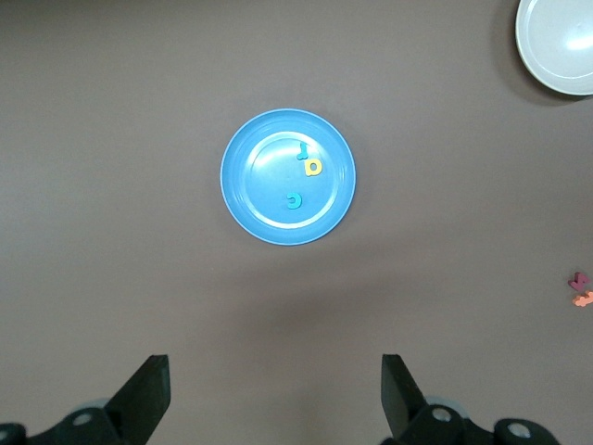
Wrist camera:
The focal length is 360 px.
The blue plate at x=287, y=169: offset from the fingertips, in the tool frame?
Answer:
Left 0.8 cm; up 11.5 cm; forward 38.8 cm
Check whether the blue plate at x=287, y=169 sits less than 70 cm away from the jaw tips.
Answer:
Yep
